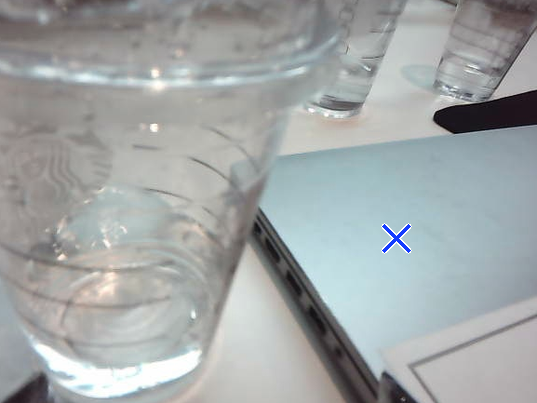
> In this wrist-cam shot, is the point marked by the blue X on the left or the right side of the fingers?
right
